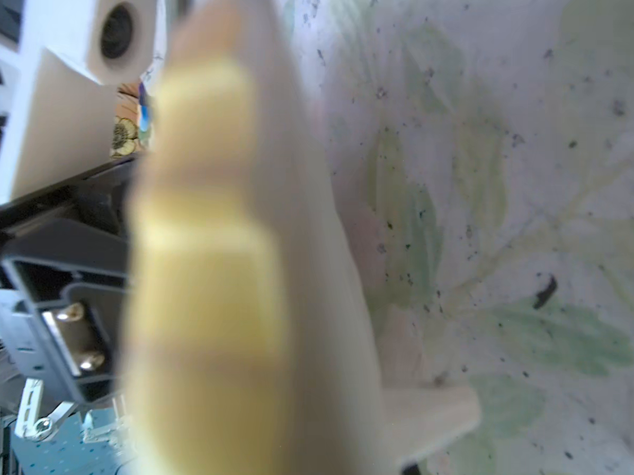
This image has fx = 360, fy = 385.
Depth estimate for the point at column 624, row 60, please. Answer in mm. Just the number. 75
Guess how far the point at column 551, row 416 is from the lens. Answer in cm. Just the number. 9.7
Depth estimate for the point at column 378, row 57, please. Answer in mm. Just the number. 148
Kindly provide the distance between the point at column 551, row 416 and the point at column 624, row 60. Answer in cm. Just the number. 9.5
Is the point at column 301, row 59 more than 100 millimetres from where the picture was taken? yes
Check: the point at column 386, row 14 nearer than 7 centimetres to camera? no
